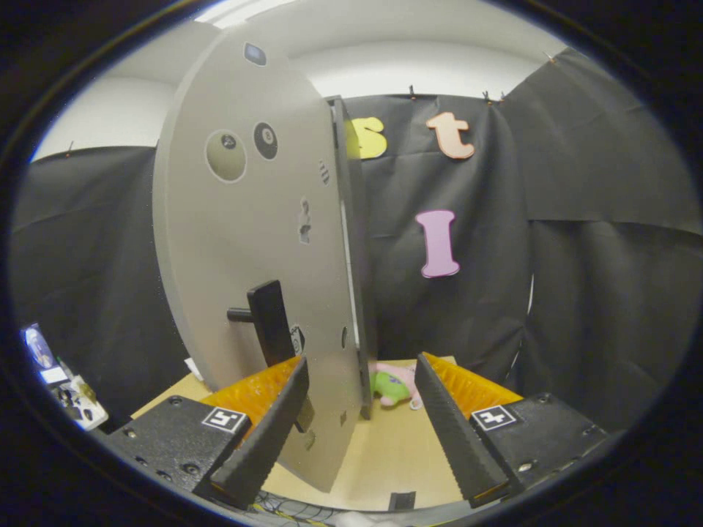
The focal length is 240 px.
Q: I'd like the distance from the camera to the spot at pixel <404, 197>. Report lengths in inches. Round it.
A: approximately 37 in
Q: How far from the camera would you say the spot at pixel <515, 145> is in inches? Round it.
A: approximately 30 in
Q: Estimate the camera's range to the spot at pixel <436, 258>. Report lengths in inches. Round it.
A: approximately 37 in
Q: Give an estimate of the distance between the spot at pixel <404, 197> and the spot at pixel <436, 258>. Report lengths in inches. Round it.
A: approximately 12 in
Q: Now find how far the spot at pixel <429, 307> is from the spot at pixel <465, 178>. Report lengths in inches. Round it.
A: approximately 26 in
